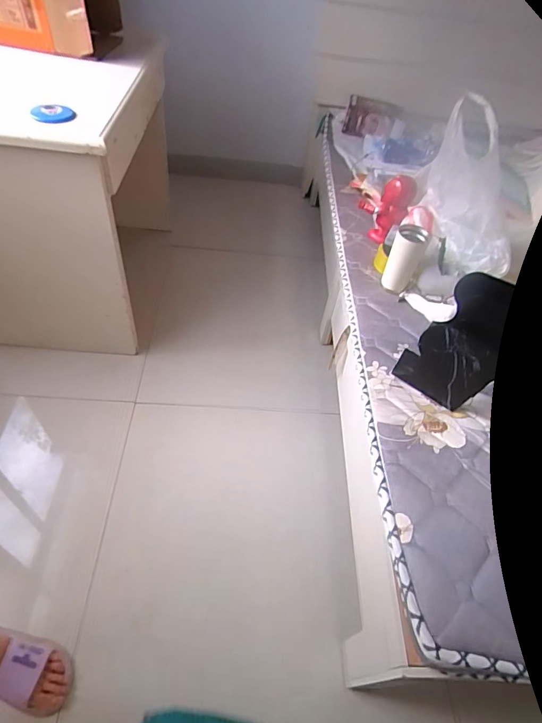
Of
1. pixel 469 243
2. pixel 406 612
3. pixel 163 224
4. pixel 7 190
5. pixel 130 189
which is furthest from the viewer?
pixel 163 224

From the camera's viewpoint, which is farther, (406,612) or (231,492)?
(231,492)

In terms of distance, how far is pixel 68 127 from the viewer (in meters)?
1.378

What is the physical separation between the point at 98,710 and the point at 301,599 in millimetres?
491

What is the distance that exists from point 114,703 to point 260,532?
1.581 ft

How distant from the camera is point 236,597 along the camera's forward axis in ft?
3.502

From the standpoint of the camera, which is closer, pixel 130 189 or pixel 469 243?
pixel 469 243

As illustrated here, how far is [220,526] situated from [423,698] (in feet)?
1.988

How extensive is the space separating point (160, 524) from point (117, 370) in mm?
558

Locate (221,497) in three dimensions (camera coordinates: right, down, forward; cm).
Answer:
(-14.5, 40.1, 124.4)

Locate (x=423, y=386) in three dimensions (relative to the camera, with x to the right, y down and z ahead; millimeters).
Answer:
(337, 56, 931)

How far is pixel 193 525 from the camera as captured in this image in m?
1.191

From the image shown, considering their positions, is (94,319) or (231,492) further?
(94,319)

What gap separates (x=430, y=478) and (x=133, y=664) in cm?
78.3

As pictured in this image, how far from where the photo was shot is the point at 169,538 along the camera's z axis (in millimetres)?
1164

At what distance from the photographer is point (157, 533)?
1.171m

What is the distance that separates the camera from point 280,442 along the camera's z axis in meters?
1.348

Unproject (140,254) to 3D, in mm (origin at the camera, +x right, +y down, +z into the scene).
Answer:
(-588, -478, 1891)

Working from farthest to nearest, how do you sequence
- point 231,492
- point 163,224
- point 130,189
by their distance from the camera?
point 163,224 > point 130,189 > point 231,492

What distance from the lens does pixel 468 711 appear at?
0.867 m

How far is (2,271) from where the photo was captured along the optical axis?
1221mm

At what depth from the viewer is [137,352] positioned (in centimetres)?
149.6

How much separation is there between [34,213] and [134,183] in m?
0.746
